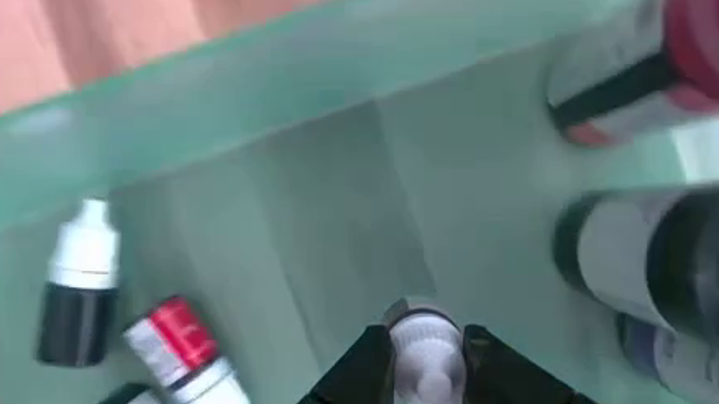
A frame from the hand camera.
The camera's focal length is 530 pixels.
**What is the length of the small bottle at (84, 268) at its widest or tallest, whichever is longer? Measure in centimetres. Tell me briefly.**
4.9 centimeters.

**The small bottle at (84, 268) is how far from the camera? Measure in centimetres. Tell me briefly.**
The depth is 15.0 centimeters.

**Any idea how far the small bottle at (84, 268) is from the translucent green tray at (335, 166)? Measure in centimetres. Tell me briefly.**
They're about 7.8 centimeters apart.

